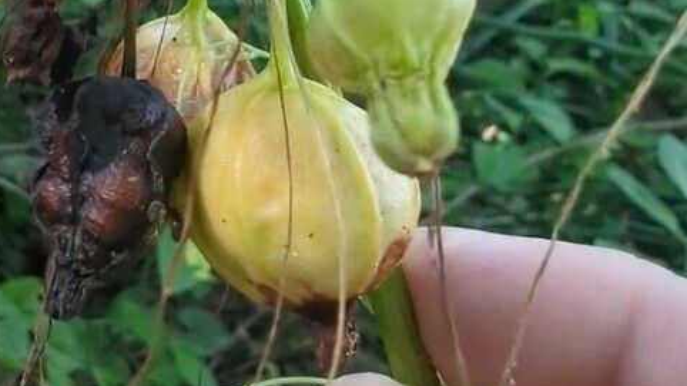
* **the shriveled brown fruit located at <103, 180> to the seed pod located at <395, 39> dist:** 0.040 metres
* **range the point at <99, 91> to the point at <280, 138>:** 0.022 metres
* **the point at <245, 205> camera range:** 0.189 metres
* **the seed pod located at <395, 39> distance from viewpoint:** 0.171 metres
* **the shriveled brown fruit located at <103, 180> range from camera:** 0.191 metres
